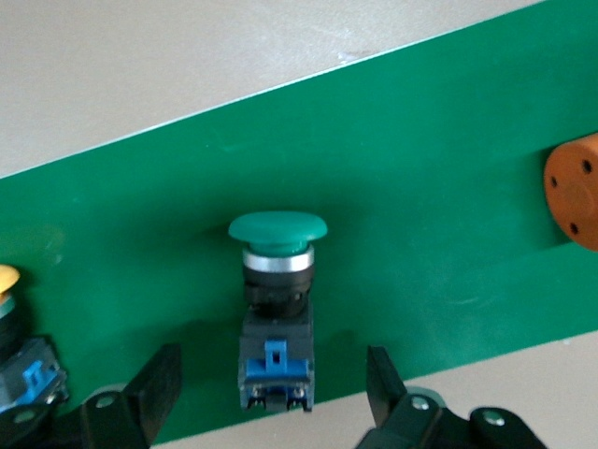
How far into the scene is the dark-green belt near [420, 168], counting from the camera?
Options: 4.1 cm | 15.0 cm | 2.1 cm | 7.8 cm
15.0 cm
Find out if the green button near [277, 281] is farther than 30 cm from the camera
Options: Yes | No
No
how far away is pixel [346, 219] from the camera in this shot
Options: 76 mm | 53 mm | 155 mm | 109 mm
155 mm
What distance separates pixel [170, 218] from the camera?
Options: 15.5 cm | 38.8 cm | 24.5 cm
15.5 cm
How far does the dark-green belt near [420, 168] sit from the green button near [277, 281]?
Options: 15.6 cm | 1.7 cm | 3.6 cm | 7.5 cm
7.5 cm
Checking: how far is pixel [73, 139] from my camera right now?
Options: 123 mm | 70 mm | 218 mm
218 mm
